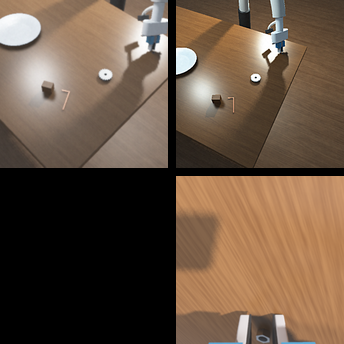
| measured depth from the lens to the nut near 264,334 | 13.0 cm |
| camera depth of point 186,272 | 11.2 cm |
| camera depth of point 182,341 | 17.8 cm |
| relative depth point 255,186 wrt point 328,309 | -3.6 cm |
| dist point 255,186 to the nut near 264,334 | 10.1 cm |
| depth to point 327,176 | 6.2 cm |
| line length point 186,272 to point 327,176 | 9.3 cm |
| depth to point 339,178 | 6.2 cm |
